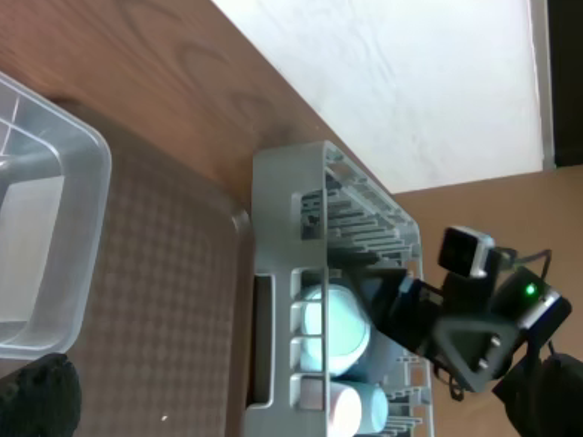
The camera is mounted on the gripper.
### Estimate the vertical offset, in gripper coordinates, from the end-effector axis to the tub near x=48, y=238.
down by 70 mm

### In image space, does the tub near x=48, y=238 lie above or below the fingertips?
above

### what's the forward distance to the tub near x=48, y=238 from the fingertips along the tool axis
180 mm

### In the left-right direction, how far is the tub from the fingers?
left by 153 mm

